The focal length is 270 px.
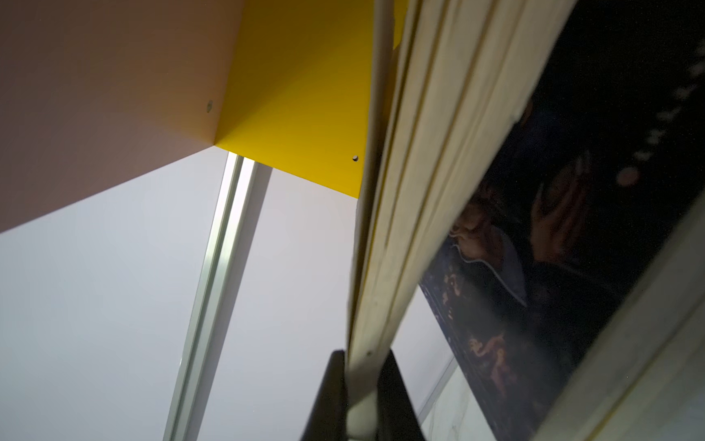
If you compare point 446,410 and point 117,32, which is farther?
point 446,410

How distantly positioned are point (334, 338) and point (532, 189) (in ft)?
1.332

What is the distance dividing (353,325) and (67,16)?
0.124 metres

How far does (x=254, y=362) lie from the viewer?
0.449 m

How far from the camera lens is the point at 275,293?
407 mm

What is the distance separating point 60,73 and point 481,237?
0.167 m

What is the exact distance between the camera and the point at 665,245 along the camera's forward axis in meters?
0.064

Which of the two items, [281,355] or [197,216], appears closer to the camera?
[197,216]

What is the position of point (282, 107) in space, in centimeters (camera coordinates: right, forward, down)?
(-6.4, 25.0, -9.7)

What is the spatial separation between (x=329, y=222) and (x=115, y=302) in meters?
0.307

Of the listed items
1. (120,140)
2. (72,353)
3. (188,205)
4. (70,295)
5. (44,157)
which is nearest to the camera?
(44,157)

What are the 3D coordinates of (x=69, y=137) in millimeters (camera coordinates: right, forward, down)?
(-104, 102, -29)

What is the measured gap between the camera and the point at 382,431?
60mm

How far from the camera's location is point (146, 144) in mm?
151

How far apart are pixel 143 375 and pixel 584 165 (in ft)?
1.877

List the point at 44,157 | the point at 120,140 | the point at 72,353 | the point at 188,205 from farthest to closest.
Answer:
the point at 72,353, the point at 188,205, the point at 120,140, the point at 44,157

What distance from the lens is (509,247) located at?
0.354 feet

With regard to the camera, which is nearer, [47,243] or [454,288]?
[454,288]

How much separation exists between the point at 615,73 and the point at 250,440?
65.2 centimetres

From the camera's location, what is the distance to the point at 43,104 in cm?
8.8

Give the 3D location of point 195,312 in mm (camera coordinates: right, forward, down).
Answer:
(-203, 368, 111)

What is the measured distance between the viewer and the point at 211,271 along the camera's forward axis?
35.0 cm

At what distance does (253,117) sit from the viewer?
0.251 meters
